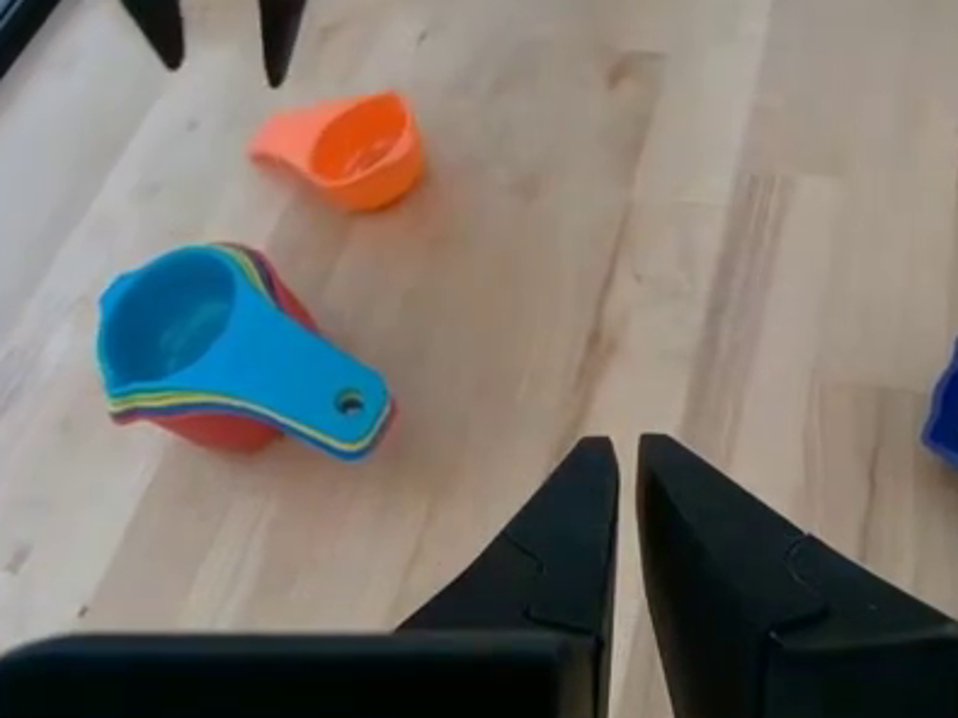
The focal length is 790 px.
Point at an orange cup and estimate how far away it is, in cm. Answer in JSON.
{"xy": [343, 144], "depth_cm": 39.8}
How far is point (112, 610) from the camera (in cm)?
33.4
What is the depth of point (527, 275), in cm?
36.5
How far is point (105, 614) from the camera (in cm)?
33.4
